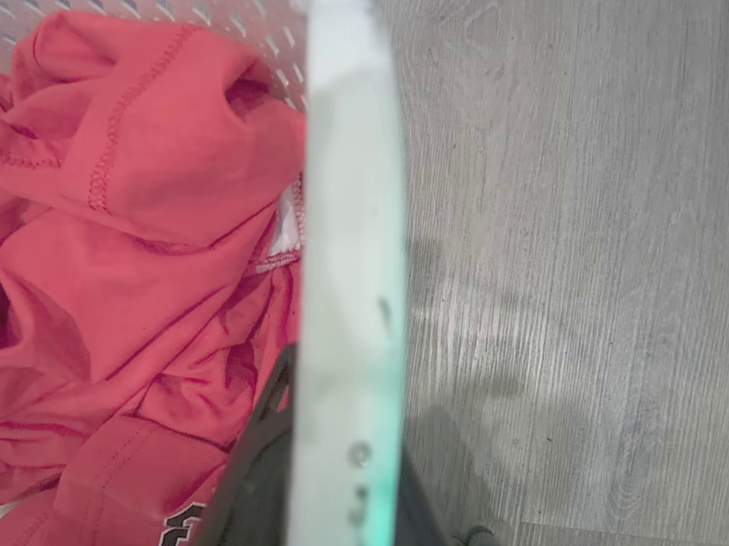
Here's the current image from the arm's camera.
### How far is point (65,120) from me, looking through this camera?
~132 mm

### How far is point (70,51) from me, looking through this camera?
~129 mm

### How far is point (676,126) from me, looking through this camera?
~363 mm

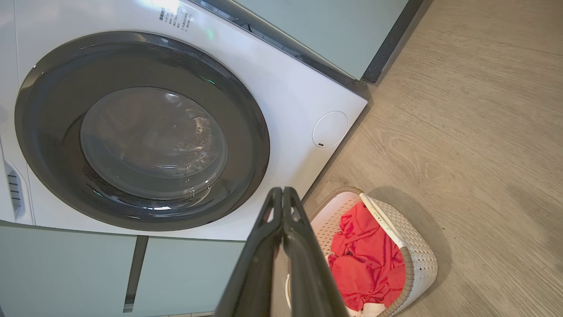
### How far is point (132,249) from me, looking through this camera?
~645 mm

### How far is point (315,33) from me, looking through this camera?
~465 mm

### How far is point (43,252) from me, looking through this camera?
~551 mm

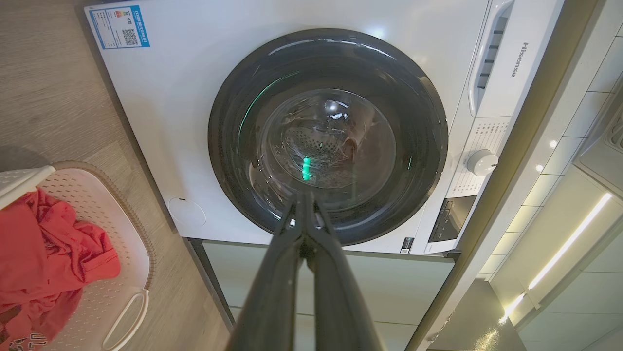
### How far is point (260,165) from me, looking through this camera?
~526 mm

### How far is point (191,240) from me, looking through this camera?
~764 mm

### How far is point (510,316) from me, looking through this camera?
~1220 mm

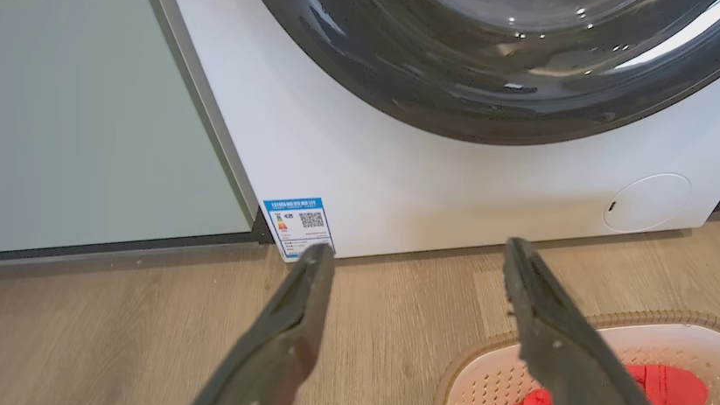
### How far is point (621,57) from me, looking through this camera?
~337 mm

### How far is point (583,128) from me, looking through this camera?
~375 mm

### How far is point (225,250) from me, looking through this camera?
~672 mm

